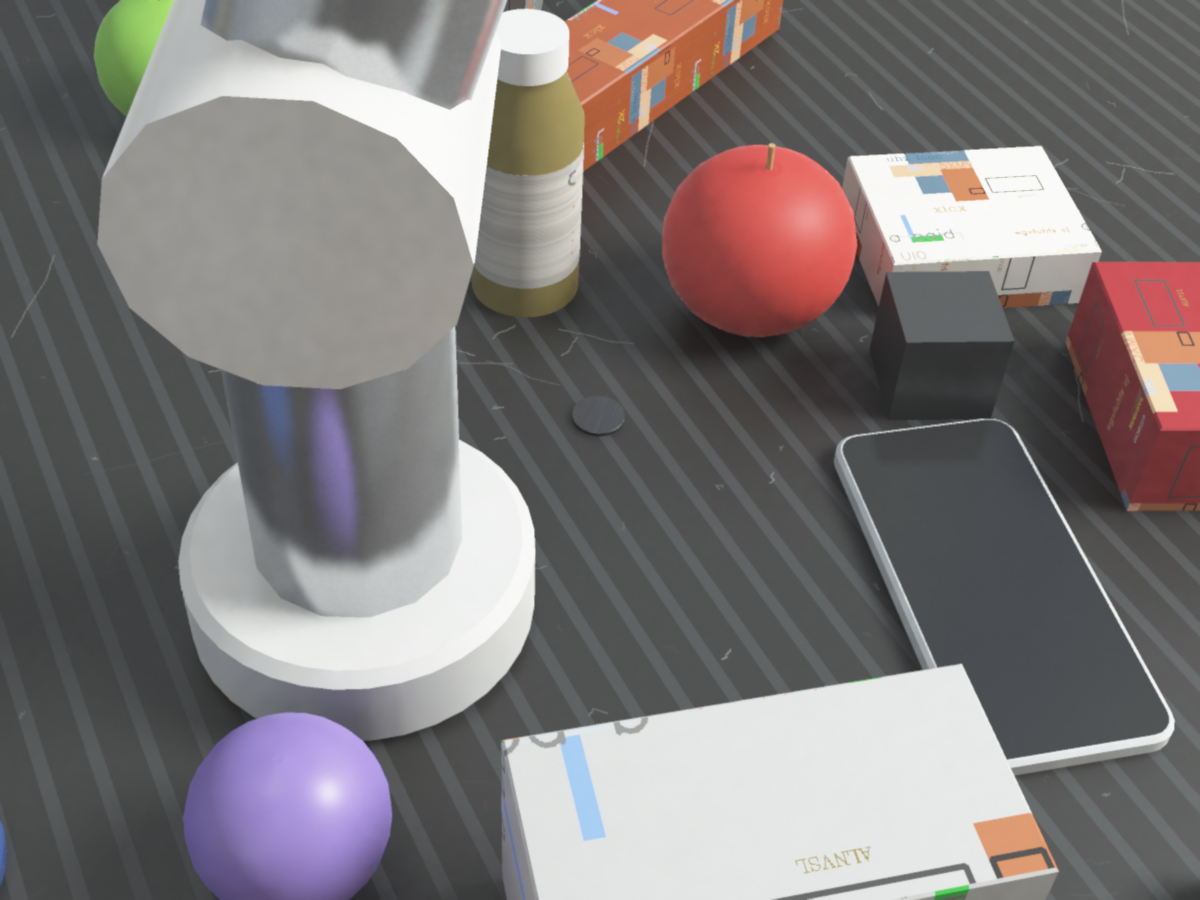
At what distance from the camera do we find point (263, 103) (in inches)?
13.24

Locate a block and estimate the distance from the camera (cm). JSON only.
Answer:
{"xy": [940, 345], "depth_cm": 57.7}

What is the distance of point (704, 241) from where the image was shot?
59.1 cm

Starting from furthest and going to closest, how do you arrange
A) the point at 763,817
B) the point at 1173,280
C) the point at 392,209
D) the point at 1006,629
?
the point at 1173,280 > the point at 1006,629 > the point at 763,817 > the point at 392,209

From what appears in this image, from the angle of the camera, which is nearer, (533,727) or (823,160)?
(533,727)

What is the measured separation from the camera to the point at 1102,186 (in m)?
0.714

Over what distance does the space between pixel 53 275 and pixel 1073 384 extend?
40.9cm

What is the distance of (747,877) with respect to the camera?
38.8 centimetres

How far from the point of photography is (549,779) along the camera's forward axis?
405 millimetres

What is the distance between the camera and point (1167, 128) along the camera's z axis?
29.45 inches

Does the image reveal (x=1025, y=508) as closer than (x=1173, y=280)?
Yes

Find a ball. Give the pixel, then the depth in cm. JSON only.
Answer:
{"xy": [287, 811], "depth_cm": 41.6}

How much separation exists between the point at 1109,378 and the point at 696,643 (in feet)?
0.632

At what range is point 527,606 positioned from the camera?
510mm

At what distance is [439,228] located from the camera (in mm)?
359

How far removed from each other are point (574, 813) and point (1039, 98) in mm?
496

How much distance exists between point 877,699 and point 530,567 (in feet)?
0.420

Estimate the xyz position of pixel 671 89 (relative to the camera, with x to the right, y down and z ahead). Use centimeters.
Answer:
(3.3, -16.6, 73.5)

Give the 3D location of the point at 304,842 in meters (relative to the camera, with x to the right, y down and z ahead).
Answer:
(-0.077, 0.103, 0.416)
